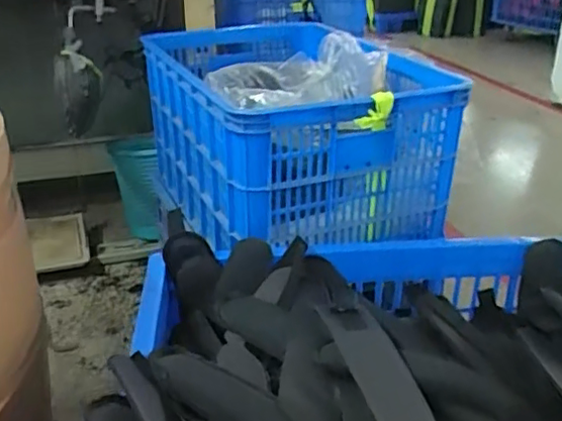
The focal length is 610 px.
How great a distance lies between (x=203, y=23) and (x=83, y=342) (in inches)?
30.84

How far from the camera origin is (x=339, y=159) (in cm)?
91.1

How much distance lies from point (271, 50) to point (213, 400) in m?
1.008

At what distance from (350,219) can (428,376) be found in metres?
0.332

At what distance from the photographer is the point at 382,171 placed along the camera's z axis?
0.964 m

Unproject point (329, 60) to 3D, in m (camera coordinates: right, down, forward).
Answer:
(0.087, -0.272, 1.112)

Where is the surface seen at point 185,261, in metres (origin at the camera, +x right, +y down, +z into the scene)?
(-0.128, 0.069, 0.821)

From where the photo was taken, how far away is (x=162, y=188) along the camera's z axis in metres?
1.349

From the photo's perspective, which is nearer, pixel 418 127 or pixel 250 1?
pixel 418 127

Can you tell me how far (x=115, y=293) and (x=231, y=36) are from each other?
2.169ft

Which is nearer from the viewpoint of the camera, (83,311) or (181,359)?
(181,359)

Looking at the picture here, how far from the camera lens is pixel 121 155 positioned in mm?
1566

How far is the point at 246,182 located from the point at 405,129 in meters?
0.261

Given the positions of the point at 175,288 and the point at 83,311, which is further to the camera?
the point at 83,311

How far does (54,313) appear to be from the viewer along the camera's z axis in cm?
141.0

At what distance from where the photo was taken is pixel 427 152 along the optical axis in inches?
38.73

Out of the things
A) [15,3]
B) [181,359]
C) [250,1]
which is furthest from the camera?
[250,1]

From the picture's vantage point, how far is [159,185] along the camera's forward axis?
4.467 ft

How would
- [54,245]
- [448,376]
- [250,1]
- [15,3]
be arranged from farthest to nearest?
[250,1], [54,245], [15,3], [448,376]

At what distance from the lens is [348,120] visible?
87.6cm

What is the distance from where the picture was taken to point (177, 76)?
1090 mm

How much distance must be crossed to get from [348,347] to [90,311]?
858mm

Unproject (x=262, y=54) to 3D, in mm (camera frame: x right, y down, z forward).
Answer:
(-43, -362, 1424)
